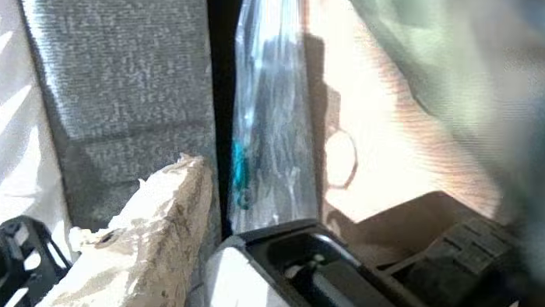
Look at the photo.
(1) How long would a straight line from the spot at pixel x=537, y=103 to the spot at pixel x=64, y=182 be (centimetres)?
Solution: 61.0cm
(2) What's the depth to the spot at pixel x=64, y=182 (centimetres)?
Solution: 69.5cm
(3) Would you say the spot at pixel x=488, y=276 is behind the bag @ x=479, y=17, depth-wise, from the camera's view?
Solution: yes
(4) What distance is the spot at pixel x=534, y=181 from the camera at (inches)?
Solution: 9.7in
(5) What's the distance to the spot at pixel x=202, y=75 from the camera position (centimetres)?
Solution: 73.1cm
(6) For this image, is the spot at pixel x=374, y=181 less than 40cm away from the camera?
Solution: no
